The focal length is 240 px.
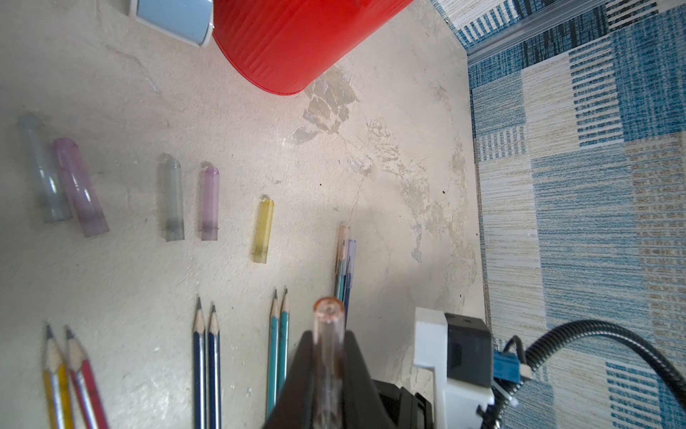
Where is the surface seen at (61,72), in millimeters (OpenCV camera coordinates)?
(-142, -67, 126)

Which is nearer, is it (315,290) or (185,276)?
(185,276)

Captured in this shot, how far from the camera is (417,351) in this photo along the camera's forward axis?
160 millimetres

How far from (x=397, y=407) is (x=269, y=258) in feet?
0.48

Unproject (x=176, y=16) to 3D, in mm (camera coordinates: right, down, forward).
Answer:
(-87, -101, 134)

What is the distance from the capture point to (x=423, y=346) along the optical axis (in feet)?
0.52

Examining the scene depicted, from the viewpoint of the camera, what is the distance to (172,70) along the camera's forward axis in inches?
6.31

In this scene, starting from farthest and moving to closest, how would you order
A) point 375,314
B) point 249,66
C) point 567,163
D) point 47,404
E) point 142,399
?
1. point 567,163
2. point 375,314
3. point 249,66
4. point 142,399
5. point 47,404

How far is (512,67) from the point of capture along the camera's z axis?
23.31 inches

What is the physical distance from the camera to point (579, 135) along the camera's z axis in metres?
0.51

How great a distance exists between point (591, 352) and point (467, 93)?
582 millimetres

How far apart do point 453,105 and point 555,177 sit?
271 millimetres

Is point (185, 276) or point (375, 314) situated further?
point (375, 314)

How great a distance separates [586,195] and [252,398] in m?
0.68

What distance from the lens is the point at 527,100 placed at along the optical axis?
570 millimetres

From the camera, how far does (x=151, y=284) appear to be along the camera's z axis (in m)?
0.14

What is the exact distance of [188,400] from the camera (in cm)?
15.1

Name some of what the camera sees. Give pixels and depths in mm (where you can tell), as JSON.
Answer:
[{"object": "loose caps", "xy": [77, 186], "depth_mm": 125}, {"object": "yellow cap", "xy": [264, 231], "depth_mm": 189}, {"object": "pinkish clear cap", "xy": [327, 326]}]
